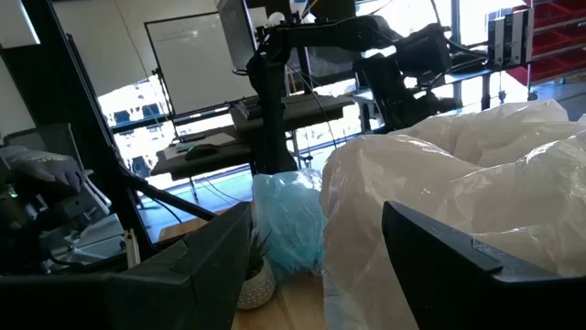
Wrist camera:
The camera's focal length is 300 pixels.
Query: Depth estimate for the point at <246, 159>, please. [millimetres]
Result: Looks like 1065 mm.
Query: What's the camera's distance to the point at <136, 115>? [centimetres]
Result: Estimated at 300.9 cm.
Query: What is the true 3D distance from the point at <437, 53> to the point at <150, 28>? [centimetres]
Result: I'd say 290.6 cm.
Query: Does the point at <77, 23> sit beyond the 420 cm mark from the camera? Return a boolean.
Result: False
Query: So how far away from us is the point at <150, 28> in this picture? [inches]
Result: It's 105.3 in away.
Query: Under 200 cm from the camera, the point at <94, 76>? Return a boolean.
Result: False
